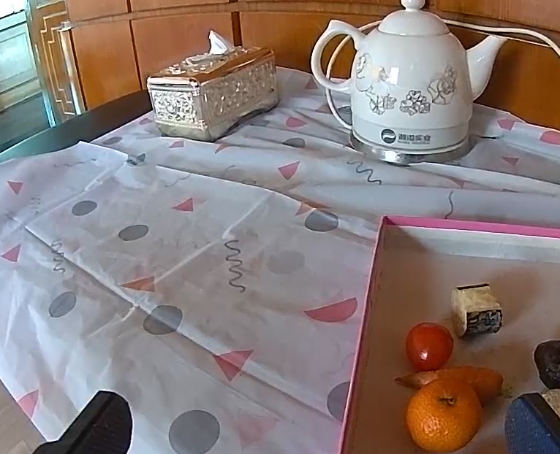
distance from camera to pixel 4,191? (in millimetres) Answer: 521 mm
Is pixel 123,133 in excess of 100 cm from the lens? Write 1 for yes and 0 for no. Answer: 0
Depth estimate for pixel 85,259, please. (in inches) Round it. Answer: 16 in
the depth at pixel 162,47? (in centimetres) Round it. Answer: 97 cm
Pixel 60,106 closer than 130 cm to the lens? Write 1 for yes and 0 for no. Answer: 0
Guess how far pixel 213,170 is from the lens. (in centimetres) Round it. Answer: 53 cm
